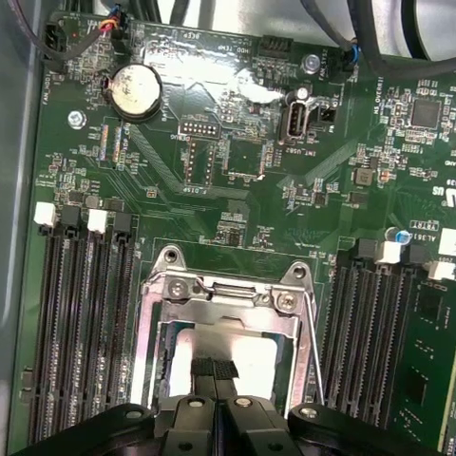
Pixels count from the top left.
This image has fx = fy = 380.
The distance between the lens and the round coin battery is 154 mm.
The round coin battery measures 24 mm across.
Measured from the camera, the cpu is 159 mm away.
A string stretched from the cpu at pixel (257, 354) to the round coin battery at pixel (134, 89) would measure 122 mm.
